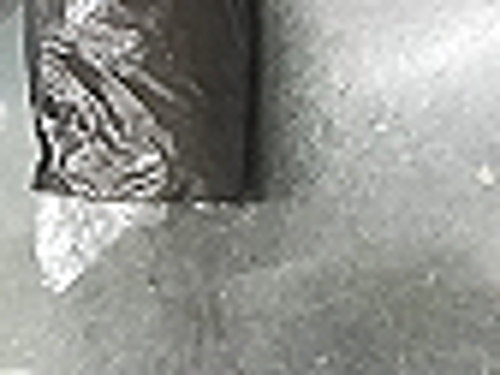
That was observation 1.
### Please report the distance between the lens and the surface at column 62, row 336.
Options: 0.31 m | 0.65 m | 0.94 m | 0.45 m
0.94 m

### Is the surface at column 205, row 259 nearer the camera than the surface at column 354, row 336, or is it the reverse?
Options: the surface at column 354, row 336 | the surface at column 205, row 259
the surface at column 354, row 336

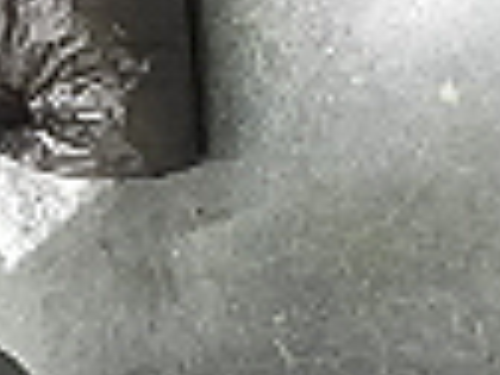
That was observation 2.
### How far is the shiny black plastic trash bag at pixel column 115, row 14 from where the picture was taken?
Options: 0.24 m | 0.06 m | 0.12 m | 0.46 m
0.46 m

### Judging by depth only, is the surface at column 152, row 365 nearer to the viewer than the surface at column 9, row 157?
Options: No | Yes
No

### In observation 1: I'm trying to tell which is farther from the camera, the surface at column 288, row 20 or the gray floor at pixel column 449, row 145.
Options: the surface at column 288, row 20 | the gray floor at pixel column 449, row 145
the surface at column 288, row 20

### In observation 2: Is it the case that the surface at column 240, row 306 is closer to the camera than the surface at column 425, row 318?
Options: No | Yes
No

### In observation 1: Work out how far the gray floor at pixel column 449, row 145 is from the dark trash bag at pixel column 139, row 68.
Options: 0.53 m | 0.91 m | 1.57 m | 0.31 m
0.31 m

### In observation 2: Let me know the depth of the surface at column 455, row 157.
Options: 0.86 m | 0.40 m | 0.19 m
0.40 m

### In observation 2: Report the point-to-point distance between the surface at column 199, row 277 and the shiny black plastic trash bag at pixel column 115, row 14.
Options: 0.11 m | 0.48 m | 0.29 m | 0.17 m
0.29 m

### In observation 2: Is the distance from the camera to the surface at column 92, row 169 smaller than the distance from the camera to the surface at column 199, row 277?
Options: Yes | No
Yes

